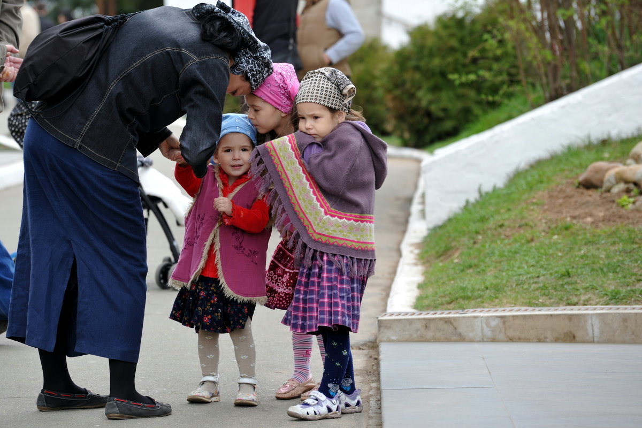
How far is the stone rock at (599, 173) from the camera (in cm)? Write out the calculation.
Endpoints: (578, 184), (622, 164)
Real size ~ 39.1 cm
Size in pixels = sqrt((622 - 578)**2 + (184 - 164)**2) = 48 px
Focal length ~ 1630 px
Distance = focal length * real size / size in pixels = 1630 * 39.1 / 48 = 1327.8 cm
